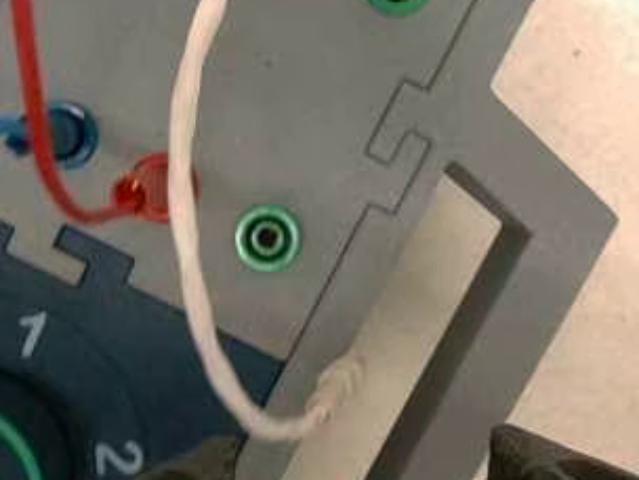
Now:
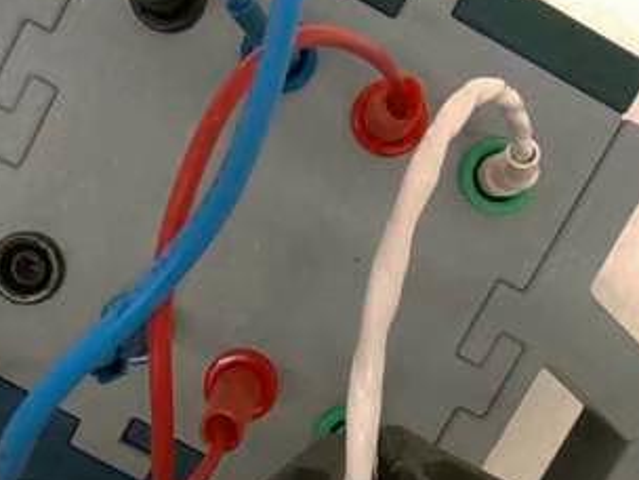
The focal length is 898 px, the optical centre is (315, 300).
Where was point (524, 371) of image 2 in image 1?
[431, 167]
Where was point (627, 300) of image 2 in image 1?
[559, 151]
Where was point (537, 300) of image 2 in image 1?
[440, 97]
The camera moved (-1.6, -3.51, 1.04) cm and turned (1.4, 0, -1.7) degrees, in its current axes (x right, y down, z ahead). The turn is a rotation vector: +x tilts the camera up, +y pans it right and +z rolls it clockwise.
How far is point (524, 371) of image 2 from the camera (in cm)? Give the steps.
In image 1: (431, 167)
Lens distortion: small
Without the rotation = (431, 167) rotated by (-1.4, 0, 1.7) degrees = (434, 193)
Parallax in y = 193 - 371 = -178 px
Pixels from centre = 193 - 300 = -107 px
Depth = (focal length × move down - pixels from centre × move ahead) / parallax = (898 × (-3.51) - (-107) × 1.04) / (-178) = (-3151.98 - (-111.28)) / (-178) = -3040.7 / (-178) = 17.1 cm
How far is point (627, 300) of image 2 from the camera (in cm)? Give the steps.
In image 1: (559, 151)
Lens distortion: small
Without the rotation = (559, 151) rotated by (-1.4, 0, 1.7) degrees = (562, 181)
Parallax in y = 181 - 300 = -119 px
Pixels from centre = 181 - 300 = -119 px
Depth = (focal length × move down - pixels from centre × move ahead) / parallax = (898 × (-3.51) - (-119) × 1.04) / (-119) = (-3151.98 - (-123.76)) / (-119) = -3028.22 / (-119) = 25.4 cm
